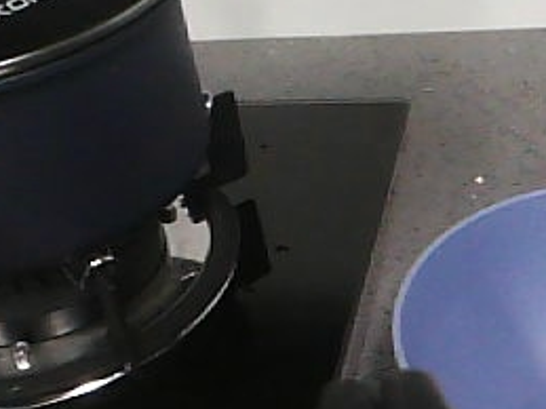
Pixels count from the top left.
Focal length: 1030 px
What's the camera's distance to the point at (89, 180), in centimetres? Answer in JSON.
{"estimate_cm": 39.8}
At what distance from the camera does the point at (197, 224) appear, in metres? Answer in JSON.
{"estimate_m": 0.520}
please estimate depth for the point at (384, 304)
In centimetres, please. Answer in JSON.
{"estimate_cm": 46.3}
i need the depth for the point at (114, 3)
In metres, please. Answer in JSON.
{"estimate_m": 0.393}
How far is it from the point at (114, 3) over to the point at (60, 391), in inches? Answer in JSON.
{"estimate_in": 6.3}
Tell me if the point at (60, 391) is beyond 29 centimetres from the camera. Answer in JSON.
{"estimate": true}
